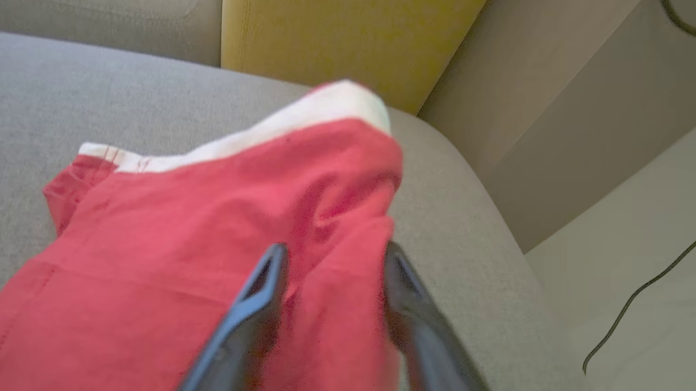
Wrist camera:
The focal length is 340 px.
distance from camera to the point at (205, 126), in centimetres? Leave out the unit. -> 26.2
Quick one: depth of the point at (427, 174), in centimetres? Leave out the unit. -> 34.1
Out of the point at (179, 107) and the point at (320, 45), which is closer in? -> point at (179, 107)
Can you tell how far the point at (499, 43) is from the camera, in centimetres? Leave out the unit. -> 36.2
The point at (184, 123) and the point at (558, 126): which is further from the camera? -> point at (558, 126)
How far is the point at (427, 174) located from the point at (205, 126), in centimetres? Leave out the unit. -> 21.0
How distant is the point at (558, 126) from the point at (499, 43), in centimetres? Leave out the unit. -> 10.5
Estimate, in the real 3D scene, the distance from the point at (320, 45) to the point at (184, 123). Report lengths in centimetres. Leave out the unit. -> 20.6
